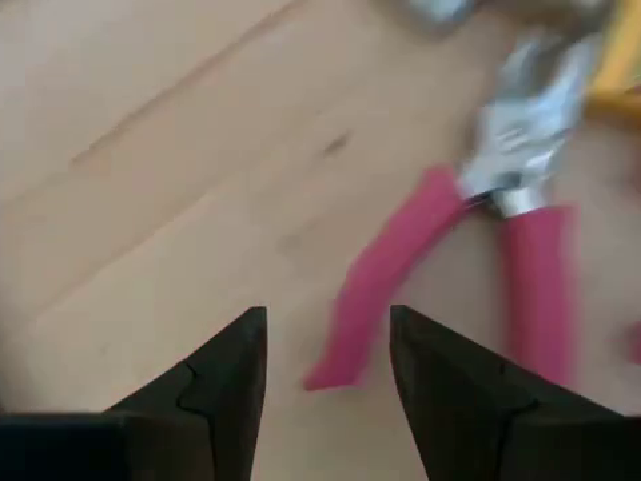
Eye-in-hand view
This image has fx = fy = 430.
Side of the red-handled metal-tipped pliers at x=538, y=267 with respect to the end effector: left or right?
right
